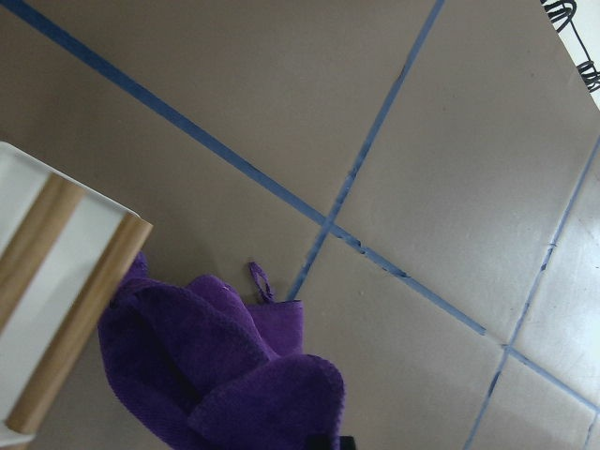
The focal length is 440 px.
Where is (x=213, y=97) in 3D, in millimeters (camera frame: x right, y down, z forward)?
(-69, -104, 346)

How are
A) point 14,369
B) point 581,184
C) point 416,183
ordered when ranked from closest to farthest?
point 14,369, point 416,183, point 581,184

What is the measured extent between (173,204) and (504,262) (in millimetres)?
469

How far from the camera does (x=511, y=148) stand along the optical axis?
1.877ft

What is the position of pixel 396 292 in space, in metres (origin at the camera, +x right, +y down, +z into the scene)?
(0.108, 0.074, 0.495)

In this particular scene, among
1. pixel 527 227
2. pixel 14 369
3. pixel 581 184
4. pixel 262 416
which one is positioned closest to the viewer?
pixel 262 416

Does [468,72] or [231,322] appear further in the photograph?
[468,72]

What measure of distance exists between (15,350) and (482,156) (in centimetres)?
51.7

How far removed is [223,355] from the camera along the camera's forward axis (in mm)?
220

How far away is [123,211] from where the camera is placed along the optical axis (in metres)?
0.322

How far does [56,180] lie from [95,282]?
57mm

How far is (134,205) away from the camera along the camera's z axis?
1.070 feet

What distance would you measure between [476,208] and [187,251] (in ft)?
1.227

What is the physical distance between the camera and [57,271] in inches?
12.02

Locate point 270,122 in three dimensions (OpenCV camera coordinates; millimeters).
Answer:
(-26, -91, 377)

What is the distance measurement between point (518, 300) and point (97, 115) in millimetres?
601

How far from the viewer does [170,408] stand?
0.223 meters

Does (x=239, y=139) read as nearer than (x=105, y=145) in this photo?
No

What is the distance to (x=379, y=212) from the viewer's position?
1.517 ft

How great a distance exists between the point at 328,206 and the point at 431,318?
21.8cm

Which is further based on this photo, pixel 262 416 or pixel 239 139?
pixel 239 139

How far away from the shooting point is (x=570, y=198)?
67.6 cm

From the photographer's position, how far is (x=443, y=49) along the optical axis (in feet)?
1.565
